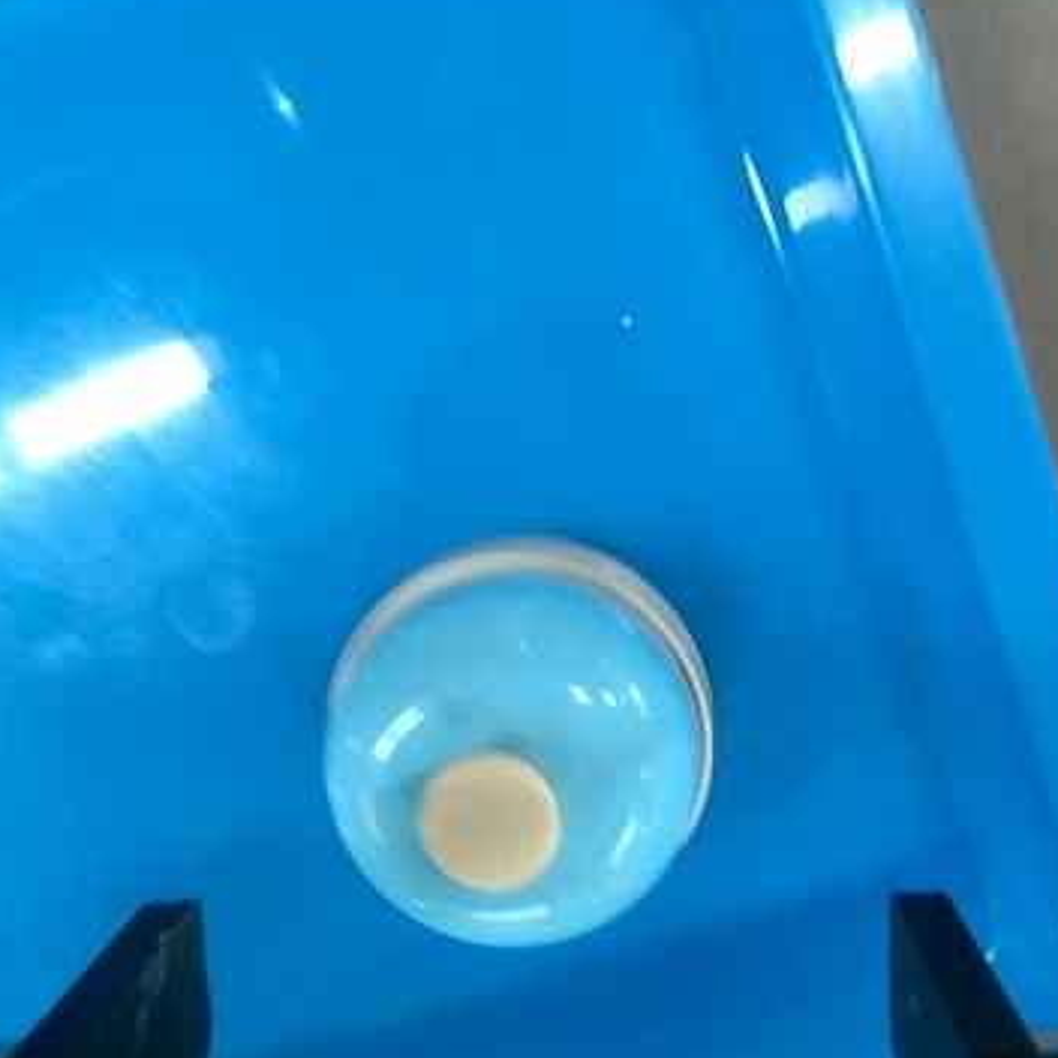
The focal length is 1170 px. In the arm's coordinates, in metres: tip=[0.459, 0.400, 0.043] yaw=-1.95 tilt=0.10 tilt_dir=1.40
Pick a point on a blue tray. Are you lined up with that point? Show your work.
Blue tray: at (473, 100)
Where the gripper would land: (551, 901)
Offset right in the picture ≈ -0.015 m
Offset up in the picture ≈ 0.120 m
Picture right, in the arm's axes = (cos(yaw), sin(yaw)) = (cos(-1.95), sin(-1.95)) = (-0.370, -0.929)
Picture up, in the arm's axes = (-sin(yaw), cos(yaw)) = (0.929, -0.370)
Move = offset right × picture right + offset up × picture up = -0.015 × (-0.370, -0.929) + 0.120 × (0.929, -0.370) = (0.117, -0.030) m
Goal = tip + move = (0.459, 0.400) + (0.117, -0.030) = (0.576, 0.370) m
Distance to move = √(0.117² + (-0.030)²) = 0.121 m
Lined up (within 0.02 m)? 0.121 ≥ 0.02, so no
